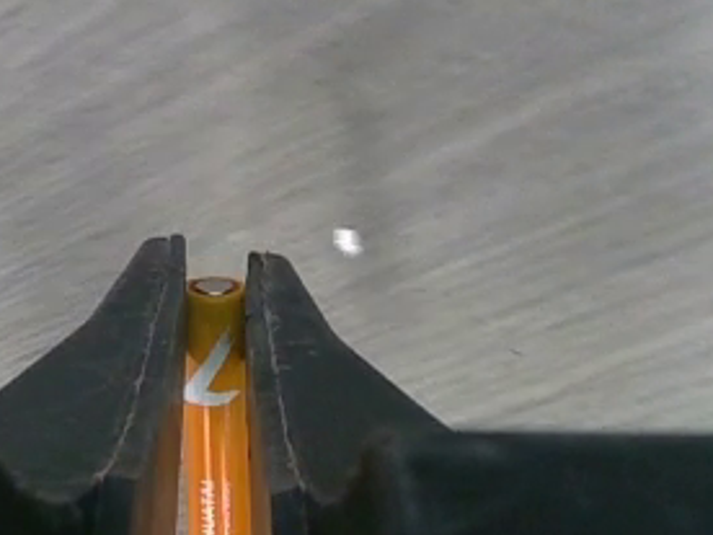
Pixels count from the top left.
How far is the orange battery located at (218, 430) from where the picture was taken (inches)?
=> about 5.8 inches
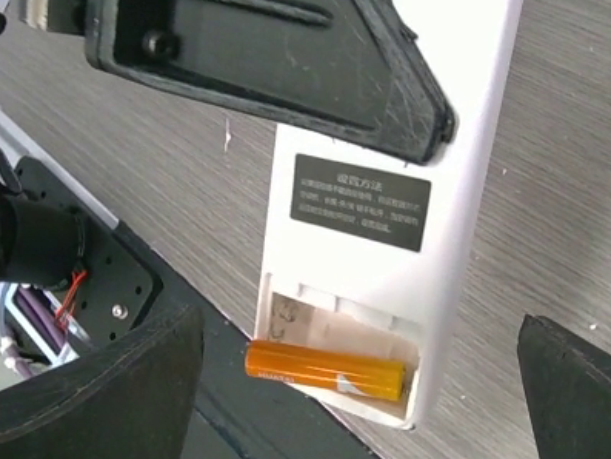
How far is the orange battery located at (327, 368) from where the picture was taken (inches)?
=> about 6.0 inches
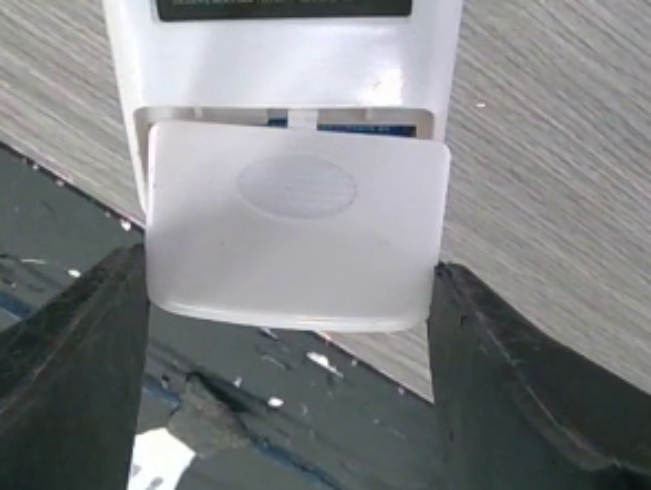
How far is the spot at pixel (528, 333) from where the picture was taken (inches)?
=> about 4.2 inches
